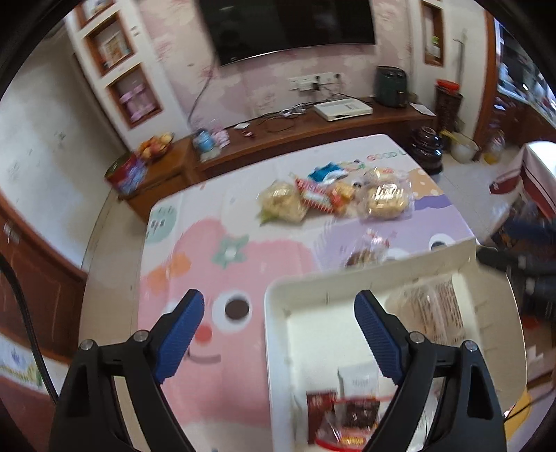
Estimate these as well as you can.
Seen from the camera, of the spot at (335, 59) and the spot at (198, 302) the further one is the spot at (335, 59).
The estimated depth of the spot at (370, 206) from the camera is 0.33 metres.
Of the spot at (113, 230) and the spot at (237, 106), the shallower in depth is the spot at (237, 106).
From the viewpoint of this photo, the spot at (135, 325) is 1.05 metres away.
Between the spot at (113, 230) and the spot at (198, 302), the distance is 2.20 metres.
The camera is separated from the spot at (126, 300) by 1.17 metres.
